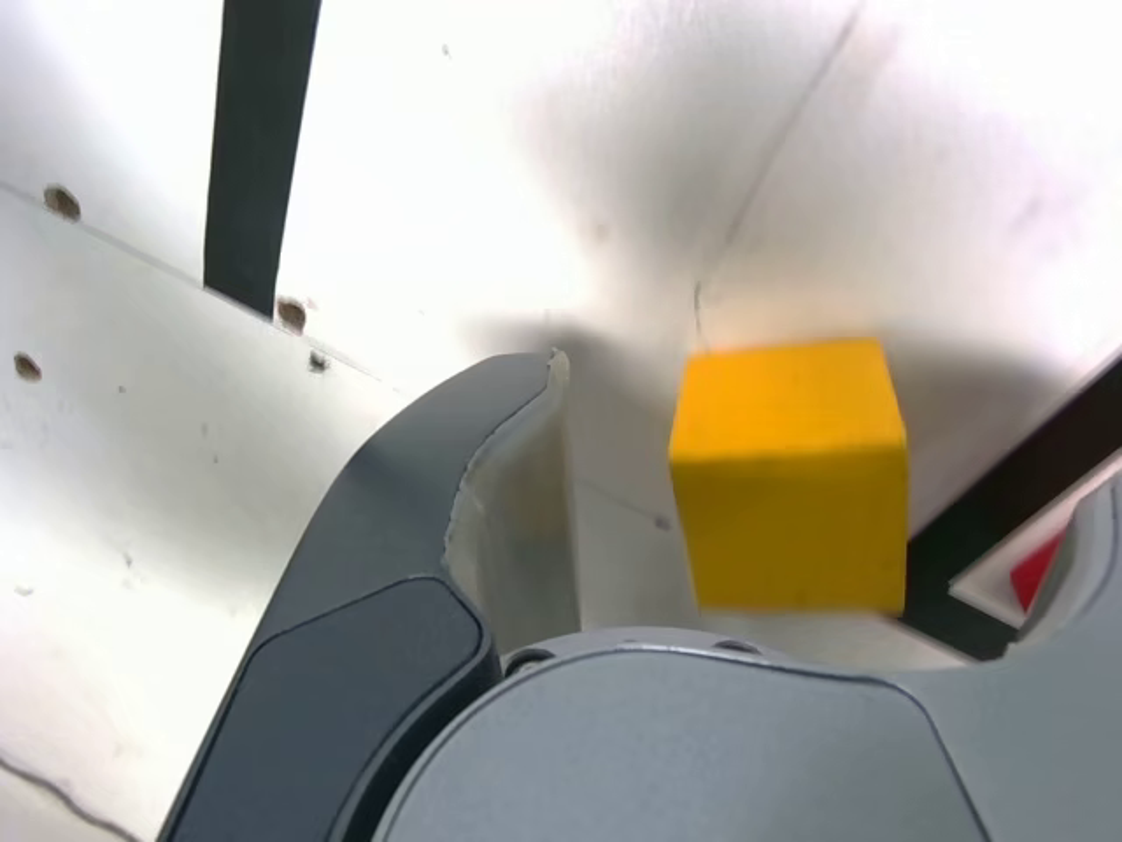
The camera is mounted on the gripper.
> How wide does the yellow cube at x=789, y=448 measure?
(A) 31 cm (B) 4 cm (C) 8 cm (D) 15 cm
B
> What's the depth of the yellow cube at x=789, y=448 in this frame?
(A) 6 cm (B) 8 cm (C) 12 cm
C
